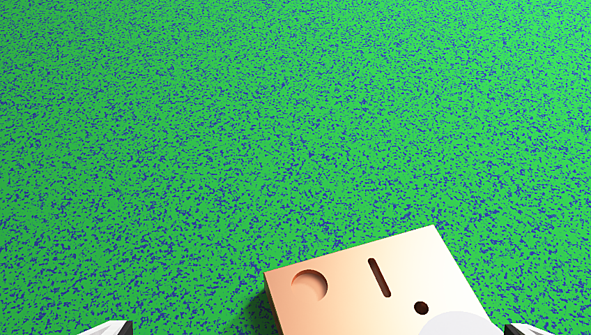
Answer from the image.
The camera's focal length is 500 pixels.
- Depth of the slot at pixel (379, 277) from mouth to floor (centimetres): 0.5 centimeters
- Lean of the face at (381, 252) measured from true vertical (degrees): 90 degrees
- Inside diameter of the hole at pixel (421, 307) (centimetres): 0.8 centimeters
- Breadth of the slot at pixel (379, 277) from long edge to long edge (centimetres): 0.5 centimeters
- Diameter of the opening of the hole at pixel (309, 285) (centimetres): 2.0 centimeters
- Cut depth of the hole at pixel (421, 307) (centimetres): 1.3 centimeters
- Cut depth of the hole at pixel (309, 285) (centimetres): 0.4 centimeters
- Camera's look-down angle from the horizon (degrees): 50 degrees
